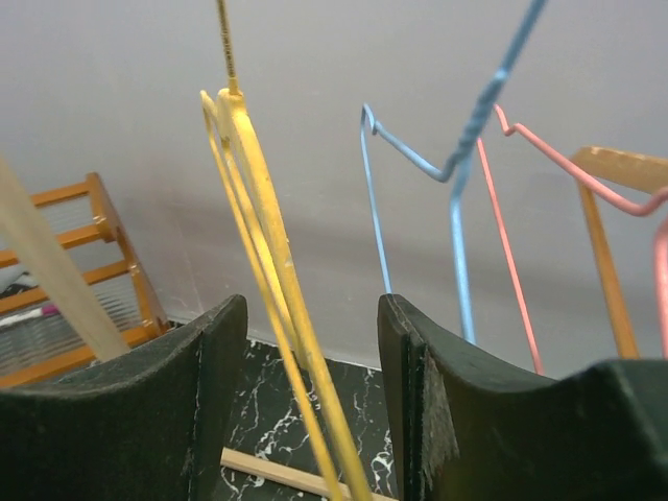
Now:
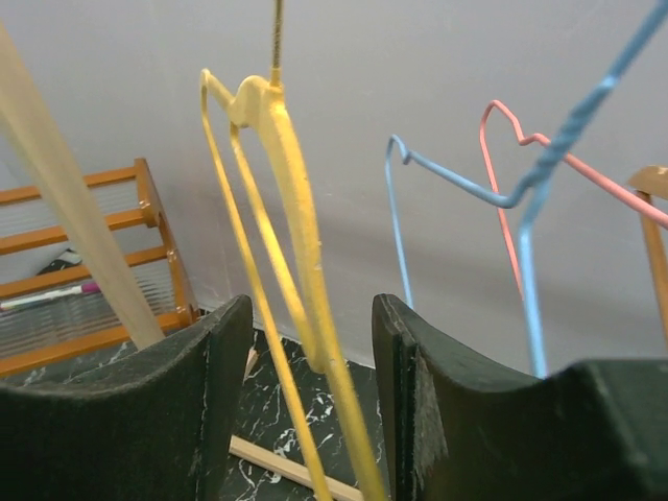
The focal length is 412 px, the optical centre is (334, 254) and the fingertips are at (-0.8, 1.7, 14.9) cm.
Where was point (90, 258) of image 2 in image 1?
[45, 279]
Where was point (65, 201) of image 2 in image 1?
[12, 223]
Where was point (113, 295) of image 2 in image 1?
[73, 315]
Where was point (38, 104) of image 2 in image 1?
out of view
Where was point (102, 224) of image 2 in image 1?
[55, 244]
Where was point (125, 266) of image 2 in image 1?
[84, 285]
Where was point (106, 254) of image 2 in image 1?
[62, 273]
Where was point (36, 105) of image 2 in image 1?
out of view
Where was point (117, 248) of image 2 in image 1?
[73, 267]
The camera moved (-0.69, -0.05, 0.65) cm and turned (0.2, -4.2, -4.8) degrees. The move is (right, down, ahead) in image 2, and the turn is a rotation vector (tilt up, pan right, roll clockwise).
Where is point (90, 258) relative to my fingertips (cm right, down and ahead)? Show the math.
Match in image 1: (45, 279)
Lens distortion: small
Without the rotation = (45, 279) rotated by (-0.2, 4.2, 4.8) degrees = (87, 257)
Shift in x = 87 - 90 = -3 px, too small to triangulate
Depth ≈ 28.9 cm
Right of the camera ≈ -17.4 cm
Down from the camera ≈ 0.3 cm
Offset = (right, down, depth) - fingertips = (-17.4, 0.3, 28.9) - (-0.8, 1.7, 14.9) = (-16.6, -1.4, 14.0) cm
Would closing now pinch that exact spot? no
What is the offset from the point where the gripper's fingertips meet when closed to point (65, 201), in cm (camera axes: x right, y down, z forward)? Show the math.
Match in image 1: (12, 223)
Lens distortion: small
Without the rotation = (12, 223) rotated by (-0.2, 4.2, 4.8) degrees = (62, 202)
Shift in x = 62 - 65 = -3 px, too small to triangulate
Depth ≈ 25.6 cm
Right of the camera ≈ -17.0 cm
Down from the camera ≈ -3.3 cm
Offset = (right, down, depth) - fingertips = (-17.0, -3.3, 25.6) - (-0.8, 1.7, 14.9) = (-16.2, -5.0, 10.7) cm
Would closing now pinch that exact spot? no
